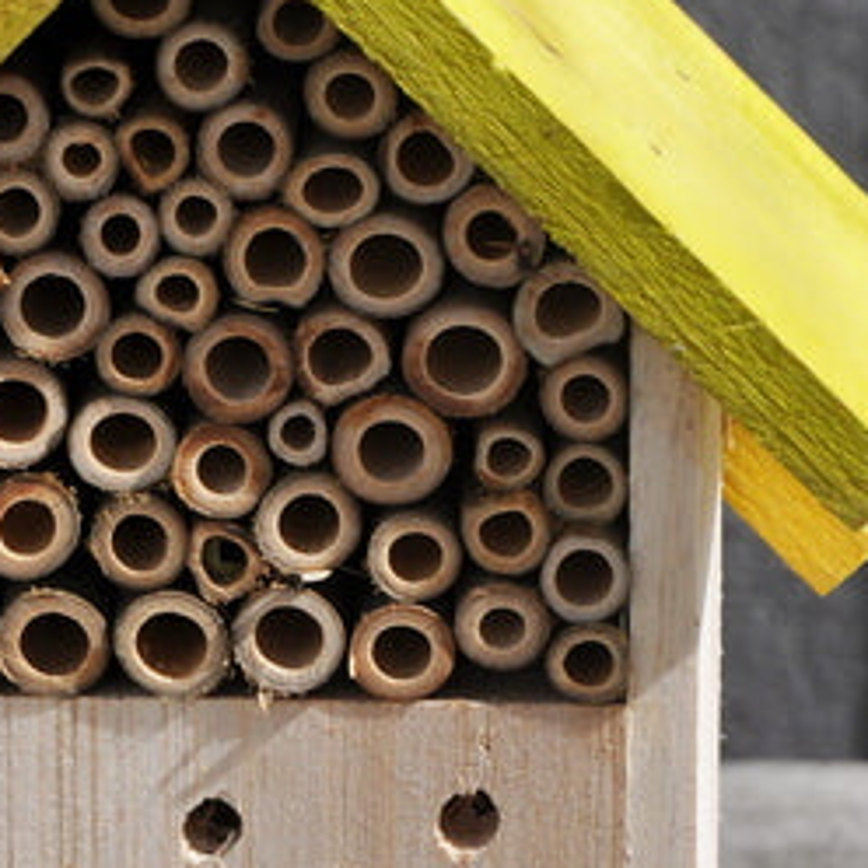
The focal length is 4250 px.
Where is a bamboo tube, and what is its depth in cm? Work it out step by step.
Location: (463, 358)
Opposite edges: (411, 323), (516, 393)
Size in pixels = √((516 - 411)² + (393 - 323)²) = 126 px
Real size ≈ 1.1 cm
Depth = focal length · real size / size in pixels = 4250 · 1.1 / 126 = 37.1 cm
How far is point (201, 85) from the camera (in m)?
0.371
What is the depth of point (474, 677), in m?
0.382
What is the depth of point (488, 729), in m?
0.376
